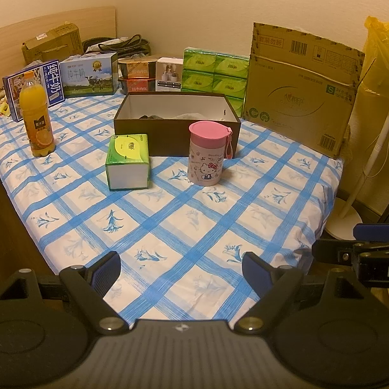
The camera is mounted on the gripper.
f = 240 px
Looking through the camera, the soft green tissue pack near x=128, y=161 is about 0.511 m away.
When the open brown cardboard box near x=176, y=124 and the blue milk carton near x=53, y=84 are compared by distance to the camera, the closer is the open brown cardboard box.
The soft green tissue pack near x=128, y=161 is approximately 0.100 m in width.
